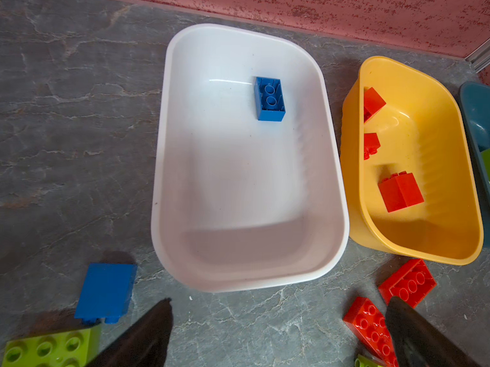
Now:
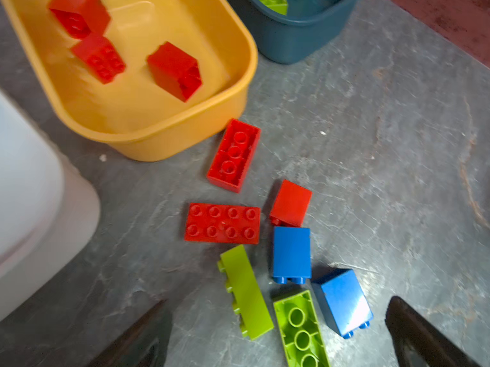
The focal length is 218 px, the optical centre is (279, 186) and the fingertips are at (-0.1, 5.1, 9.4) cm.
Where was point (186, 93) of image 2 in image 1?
[393, 208]
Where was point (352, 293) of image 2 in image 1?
out of view
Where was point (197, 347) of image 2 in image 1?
out of view
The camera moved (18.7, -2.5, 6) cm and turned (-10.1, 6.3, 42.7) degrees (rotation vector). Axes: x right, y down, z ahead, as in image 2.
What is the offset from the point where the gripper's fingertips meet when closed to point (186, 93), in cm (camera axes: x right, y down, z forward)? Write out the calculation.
In image 1: (393, 208)
Lens distortion: small
Corrected for the turn = (393, 208) rotated by (10.1, -6.3, -42.7) degrees = (340, 99)
Parallax in x = 340 − 186 = 154 px
Pixels from centre = 340 − 279 = 61 px
Depth = (focal length × move right − pixels from centre × move ahead) ÷ parallax = (218 × 18.7 − 61 × 6) ÷ 154 = (4076.6 − 366) ÷ 154 = 3710.6 ÷ 154 = 24.1 cm
Right of the camera ≈ -10.3 cm
Down from the camera ≈ -9.7 cm
Offset = (right, down, depth) − fingertips = (-10.3, -9.7, 24.1) − (-0.1, 5.1, 9.4) = (-10.2, -14.8, 14.7) cm
Is that point where the fingertips would close? no
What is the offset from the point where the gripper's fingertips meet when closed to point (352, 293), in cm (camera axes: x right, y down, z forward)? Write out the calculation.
In image 1: out of view, so can't triangulate
Depth ≈ 18.0 cm
Right of the camera ≈ 6.0 cm
Down from the camera ≈ 8.3 cm
Offset = (right, down, depth) − fingertips = (6.0, 8.3, 18.0) − (-0.1, 5.1, 9.4) = (6.1, 3.2, 8.6) cm
Is that point where the fingertips would close? no
